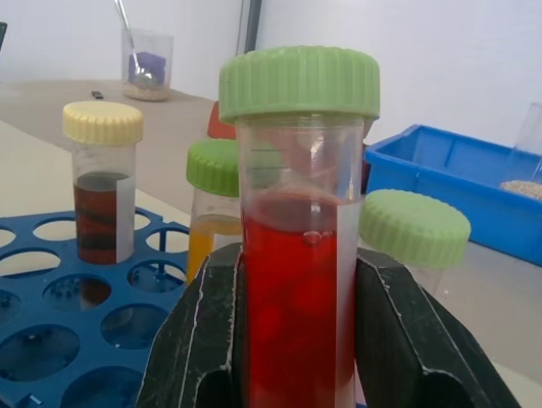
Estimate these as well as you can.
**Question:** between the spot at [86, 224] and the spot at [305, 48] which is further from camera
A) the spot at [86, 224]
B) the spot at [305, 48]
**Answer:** A)

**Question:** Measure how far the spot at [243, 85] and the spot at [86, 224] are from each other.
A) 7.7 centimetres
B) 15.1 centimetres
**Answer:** B)

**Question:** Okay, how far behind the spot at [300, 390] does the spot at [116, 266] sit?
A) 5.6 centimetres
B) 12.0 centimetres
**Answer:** B)

